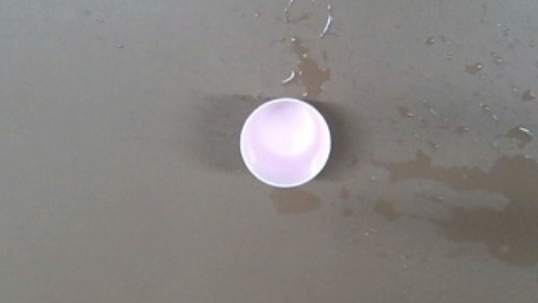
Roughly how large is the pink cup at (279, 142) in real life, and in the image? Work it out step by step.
Real size ≈ 8.3 cm
Opposite edges: (240, 142), (330, 142)
Apparent size = 330 - 240 = 90 px
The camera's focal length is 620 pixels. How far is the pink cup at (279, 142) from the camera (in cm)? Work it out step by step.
Distance = focal length · real size / apparent size = 620 · 8.3 / 90 = 57.2 cm
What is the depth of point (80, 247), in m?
0.644
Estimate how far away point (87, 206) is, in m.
0.635
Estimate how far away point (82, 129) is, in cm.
62.0
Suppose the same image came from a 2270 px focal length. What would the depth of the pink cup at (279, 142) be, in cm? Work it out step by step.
Distance = focal length · real size / apparent size = 2270 · 8.3 / 90 = 209.3 cm
